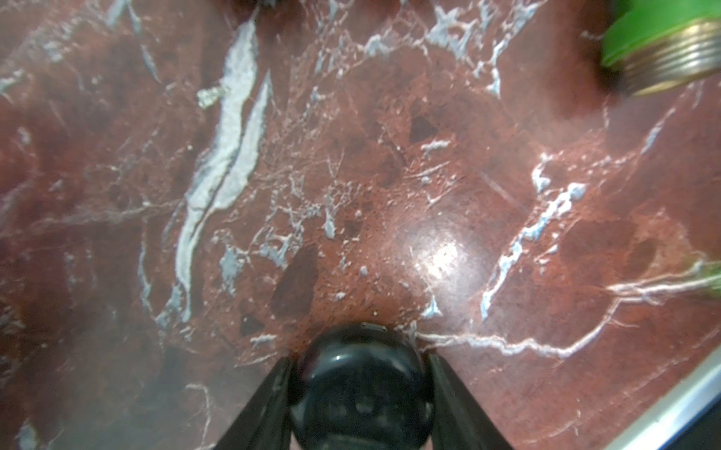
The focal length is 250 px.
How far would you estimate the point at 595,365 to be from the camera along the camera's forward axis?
9.8 centimetres

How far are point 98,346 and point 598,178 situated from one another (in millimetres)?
197

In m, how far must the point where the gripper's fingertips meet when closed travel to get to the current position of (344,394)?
0.022

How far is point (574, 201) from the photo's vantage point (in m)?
0.091

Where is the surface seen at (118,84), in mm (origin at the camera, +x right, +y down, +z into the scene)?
(-84, -45, 87)

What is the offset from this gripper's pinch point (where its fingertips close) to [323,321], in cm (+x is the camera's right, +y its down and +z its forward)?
(-1.4, -1.5, 0.1)

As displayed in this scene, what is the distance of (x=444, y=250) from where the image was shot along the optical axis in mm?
93

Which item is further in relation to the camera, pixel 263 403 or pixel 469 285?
pixel 469 285

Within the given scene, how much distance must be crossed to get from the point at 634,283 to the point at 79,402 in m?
0.221

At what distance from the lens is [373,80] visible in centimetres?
8.7

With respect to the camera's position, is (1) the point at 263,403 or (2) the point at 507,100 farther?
(2) the point at 507,100

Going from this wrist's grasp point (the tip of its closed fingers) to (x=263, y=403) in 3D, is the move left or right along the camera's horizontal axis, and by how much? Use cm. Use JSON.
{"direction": "left", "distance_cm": 2.6}

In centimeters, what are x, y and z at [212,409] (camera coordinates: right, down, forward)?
(-5.9, 7.0, 10.1)

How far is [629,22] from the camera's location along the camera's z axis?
0.233ft

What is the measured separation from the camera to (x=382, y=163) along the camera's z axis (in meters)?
0.090

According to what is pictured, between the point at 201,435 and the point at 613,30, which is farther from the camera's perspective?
the point at 201,435

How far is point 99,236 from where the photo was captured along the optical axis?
0.093 meters

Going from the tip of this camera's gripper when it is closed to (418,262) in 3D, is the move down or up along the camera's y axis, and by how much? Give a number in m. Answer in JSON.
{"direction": "up", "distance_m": 0.037}

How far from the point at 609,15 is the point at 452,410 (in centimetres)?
12.7

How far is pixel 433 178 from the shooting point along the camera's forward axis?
9.1cm

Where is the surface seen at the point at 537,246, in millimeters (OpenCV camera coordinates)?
(66, 8, 93)

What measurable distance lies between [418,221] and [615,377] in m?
0.097

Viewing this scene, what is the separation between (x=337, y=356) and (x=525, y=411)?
83mm

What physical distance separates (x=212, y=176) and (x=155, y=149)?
22 mm

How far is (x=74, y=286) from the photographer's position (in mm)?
96
